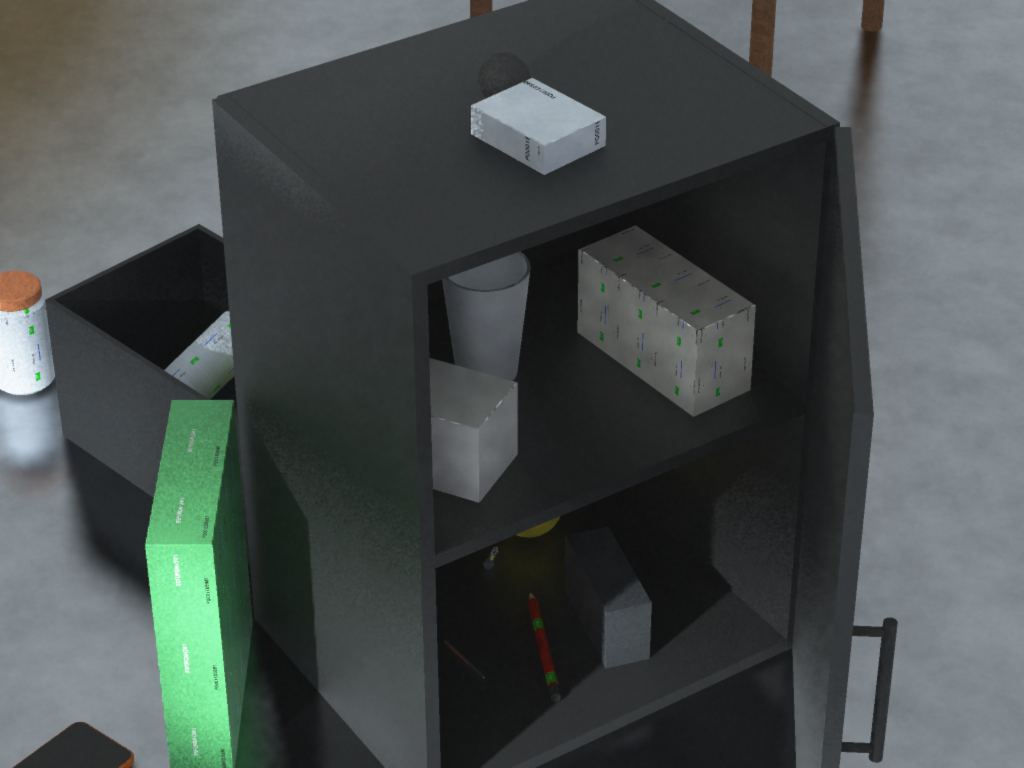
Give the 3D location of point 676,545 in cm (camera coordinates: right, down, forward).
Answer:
(16.1, 15.8, 250.7)

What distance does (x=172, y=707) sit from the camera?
2222 mm

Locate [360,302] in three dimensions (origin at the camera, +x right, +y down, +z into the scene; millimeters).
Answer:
(-118, -63, 1993)

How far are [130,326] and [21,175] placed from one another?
0.51 meters

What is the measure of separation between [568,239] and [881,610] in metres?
0.46

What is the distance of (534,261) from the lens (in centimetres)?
241.3

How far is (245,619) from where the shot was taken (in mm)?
2371

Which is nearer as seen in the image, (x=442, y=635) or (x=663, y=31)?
(x=663, y=31)

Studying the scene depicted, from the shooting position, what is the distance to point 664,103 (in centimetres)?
210.6

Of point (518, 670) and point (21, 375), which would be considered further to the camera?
point (21, 375)

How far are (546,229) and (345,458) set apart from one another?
29.5 cm

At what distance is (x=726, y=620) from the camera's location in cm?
241.6

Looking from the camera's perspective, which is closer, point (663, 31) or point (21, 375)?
point (663, 31)

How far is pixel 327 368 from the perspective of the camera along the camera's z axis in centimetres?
209.2

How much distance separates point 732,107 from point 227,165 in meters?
0.42

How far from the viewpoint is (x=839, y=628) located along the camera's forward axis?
1872 millimetres

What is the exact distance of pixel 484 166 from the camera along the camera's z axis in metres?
2.02
